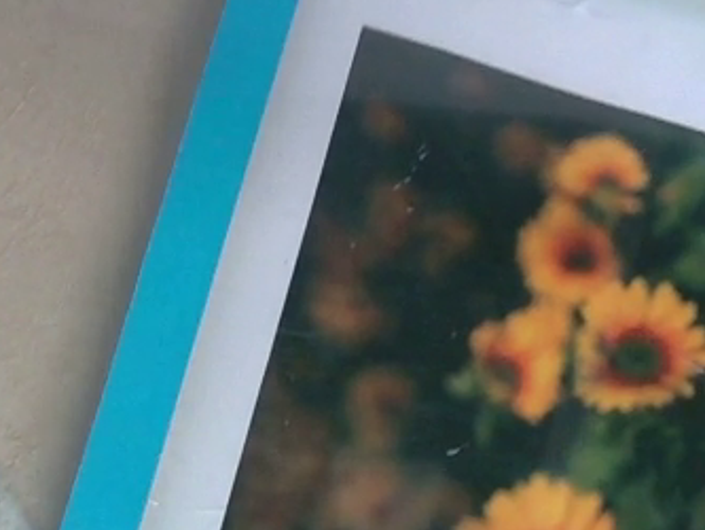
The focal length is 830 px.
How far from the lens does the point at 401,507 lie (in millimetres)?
242

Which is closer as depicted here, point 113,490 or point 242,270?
point 113,490

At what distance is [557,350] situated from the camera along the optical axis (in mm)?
258

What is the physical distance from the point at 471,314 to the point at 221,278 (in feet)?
0.251

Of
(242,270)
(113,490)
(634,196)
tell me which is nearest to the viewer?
(113,490)

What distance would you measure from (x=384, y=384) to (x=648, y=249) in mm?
96

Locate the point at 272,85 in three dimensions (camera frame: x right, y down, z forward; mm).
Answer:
(-24, -53, 243)

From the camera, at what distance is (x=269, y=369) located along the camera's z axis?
241mm

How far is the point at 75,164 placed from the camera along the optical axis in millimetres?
233

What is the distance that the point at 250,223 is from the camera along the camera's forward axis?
0.244 meters

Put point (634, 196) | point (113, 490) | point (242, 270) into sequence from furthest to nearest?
point (634, 196) → point (242, 270) → point (113, 490)

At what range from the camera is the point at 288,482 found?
0.781ft

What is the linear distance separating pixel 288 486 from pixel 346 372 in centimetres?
3.7

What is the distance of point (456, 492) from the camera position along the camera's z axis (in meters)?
0.246

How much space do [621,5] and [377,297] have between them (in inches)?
5.07

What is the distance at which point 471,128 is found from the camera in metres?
0.262

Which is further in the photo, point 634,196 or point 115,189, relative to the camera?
point 634,196

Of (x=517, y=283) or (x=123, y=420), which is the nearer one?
(x=123, y=420)

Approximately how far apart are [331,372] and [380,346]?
1.6 cm

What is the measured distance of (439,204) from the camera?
10.13 inches

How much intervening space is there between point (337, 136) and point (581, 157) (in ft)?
0.259

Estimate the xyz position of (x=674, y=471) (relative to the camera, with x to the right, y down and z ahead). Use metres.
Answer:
(0.098, 0.063, 0.256)

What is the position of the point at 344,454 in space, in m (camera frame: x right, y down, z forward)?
(-0.003, 0.055, 0.242)
